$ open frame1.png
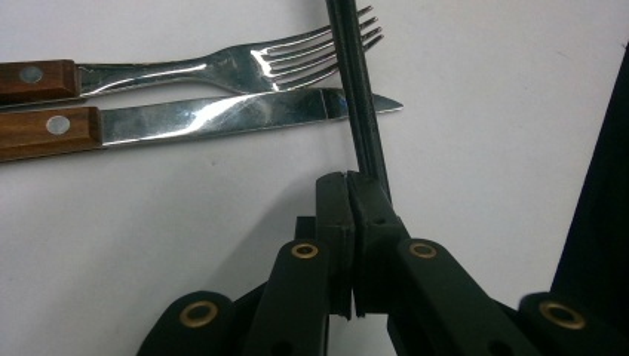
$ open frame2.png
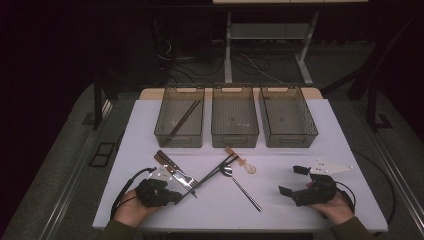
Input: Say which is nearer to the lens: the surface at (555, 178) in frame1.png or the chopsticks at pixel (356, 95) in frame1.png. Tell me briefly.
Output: the chopsticks at pixel (356, 95) in frame1.png
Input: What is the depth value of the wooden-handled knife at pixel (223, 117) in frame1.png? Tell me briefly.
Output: Looks like 113 mm.
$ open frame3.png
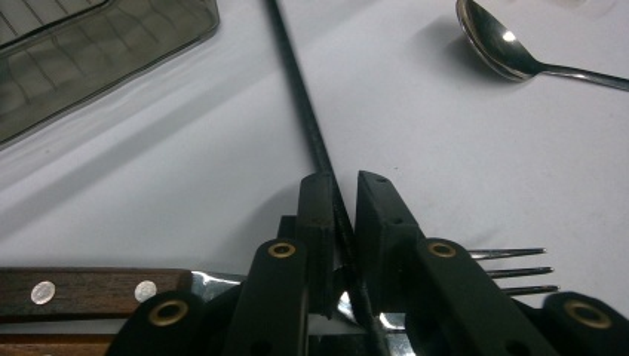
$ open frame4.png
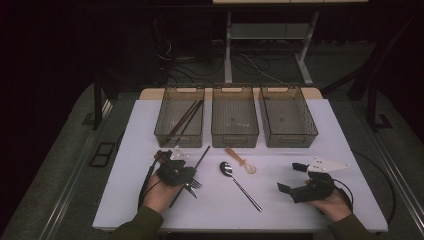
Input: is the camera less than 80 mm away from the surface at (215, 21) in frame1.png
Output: No.
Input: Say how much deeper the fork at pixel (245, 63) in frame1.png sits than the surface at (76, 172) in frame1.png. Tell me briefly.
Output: by 21 mm
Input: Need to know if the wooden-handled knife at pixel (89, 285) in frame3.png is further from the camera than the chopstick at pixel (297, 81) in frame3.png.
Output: No.
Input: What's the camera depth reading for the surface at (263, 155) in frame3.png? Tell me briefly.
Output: Its depth is about 122 mm.
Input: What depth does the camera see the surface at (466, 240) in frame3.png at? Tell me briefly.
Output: The depth is 115 mm.
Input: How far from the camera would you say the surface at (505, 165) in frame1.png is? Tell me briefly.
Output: It's about 137 mm away.
